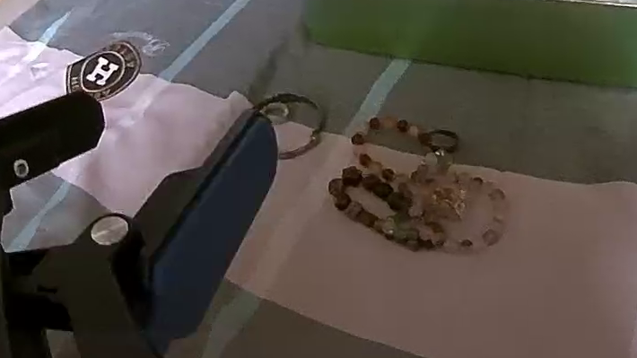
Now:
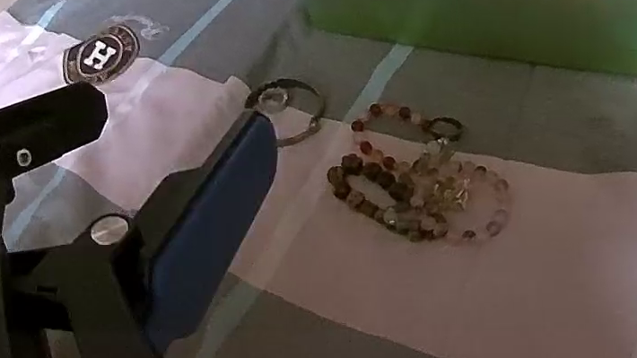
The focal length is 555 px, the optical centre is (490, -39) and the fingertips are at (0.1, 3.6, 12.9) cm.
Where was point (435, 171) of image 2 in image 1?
[433, 182]
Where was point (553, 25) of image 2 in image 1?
[547, 39]
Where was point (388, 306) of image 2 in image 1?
[387, 312]
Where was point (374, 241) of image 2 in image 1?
[373, 250]
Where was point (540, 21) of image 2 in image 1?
[535, 36]
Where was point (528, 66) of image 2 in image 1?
[524, 80]
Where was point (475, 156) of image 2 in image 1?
[471, 167]
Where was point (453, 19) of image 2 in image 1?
[450, 34]
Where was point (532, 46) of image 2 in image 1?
[527, 59]
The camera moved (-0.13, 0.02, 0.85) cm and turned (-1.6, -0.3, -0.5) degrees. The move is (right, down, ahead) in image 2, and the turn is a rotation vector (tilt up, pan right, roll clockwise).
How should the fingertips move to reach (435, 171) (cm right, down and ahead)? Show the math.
In image 1: (433, 182)
Lens distortion: too large to triangulate
Estimated depth ≈ 31.0 cm
Right of the camera ≈ -3.2 cm
Down from the camera ≈ 12.4 cm
Offset = (right, down, depth) - fingertips = (-3.2, 12.4, 31.0) - (0.1, 3.6, 12.9) = (-3.3, 8.8, 18.1) cm
Would the fingertips close on that exact spot? no
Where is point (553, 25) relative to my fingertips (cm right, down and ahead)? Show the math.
In image 1: (547, 39)
Lens distortion: small
Without the rotation = (547, 39) rotated by (1.6, 0.3, 0.5) degrees = (549, 24)
Parallax in x = 549 - 553 = -4 px, too small to triangulate
Estimated depth ≈ 36.7 cm
Right of the camera = (x - centre x) × depth / focal length = (553 - 490) × 36.7 / 555 = 4.2 cm
Down from the camera = (y - centre y) × depth / focal length = (25 - (-39)) × 36.7 / 555 = 4.2 cm
Offset = (right, down, depth) - fingertips = (4.2, 4.2, 36.7) - (0.1, 3.6, 12.9) = (4.1, 0.6, 23.8) cm
Would the fingertips close on that exact spot? no
